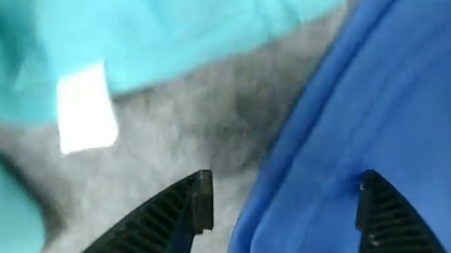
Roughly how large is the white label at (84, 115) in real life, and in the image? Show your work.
Physical span ≈ 1.9 cm
Edges: (77, 72), (91, 148)
Apparent span = √((91 − 77)² + (148 − 72)²) = 77 px
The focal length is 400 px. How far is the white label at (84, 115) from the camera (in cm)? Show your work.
Distance from the camera = focal length × physical span / apparent span = 400 × 1.9 / 77 = 9.9 cm
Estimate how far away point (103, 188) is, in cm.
13.1
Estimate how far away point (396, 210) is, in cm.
9.9
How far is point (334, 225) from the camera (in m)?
0.125
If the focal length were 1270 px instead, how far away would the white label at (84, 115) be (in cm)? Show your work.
Distance from the camera = focal length × physical span / apparent span = 1270 × 1.9 / 77 = 31.3 cm
